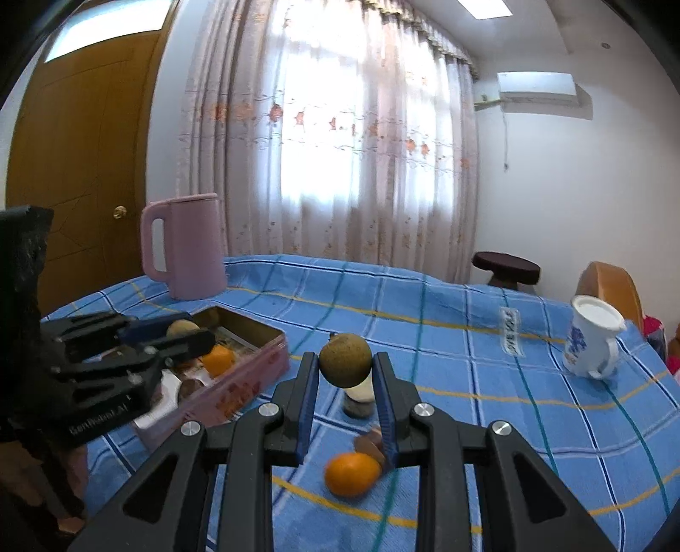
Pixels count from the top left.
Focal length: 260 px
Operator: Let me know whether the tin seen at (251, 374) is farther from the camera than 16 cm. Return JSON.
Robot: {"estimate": true}
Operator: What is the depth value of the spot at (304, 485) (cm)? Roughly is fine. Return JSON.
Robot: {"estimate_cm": 16}
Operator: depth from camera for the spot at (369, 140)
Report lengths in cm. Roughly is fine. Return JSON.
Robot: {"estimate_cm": 131}
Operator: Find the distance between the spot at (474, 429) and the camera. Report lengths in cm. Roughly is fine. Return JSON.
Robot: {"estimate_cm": 7}
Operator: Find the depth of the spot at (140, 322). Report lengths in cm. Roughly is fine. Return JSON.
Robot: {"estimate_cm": 14}
